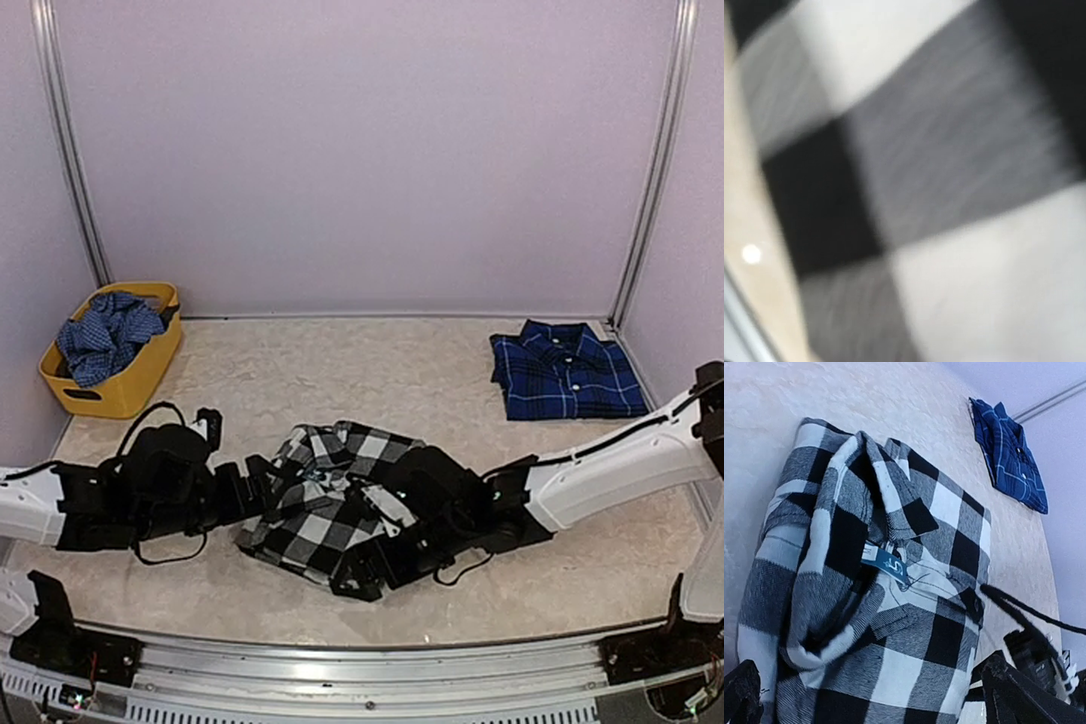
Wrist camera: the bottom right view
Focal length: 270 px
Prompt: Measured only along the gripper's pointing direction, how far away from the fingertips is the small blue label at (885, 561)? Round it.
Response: Around 10 cm forward.

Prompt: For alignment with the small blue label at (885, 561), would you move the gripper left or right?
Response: I'm going with right.

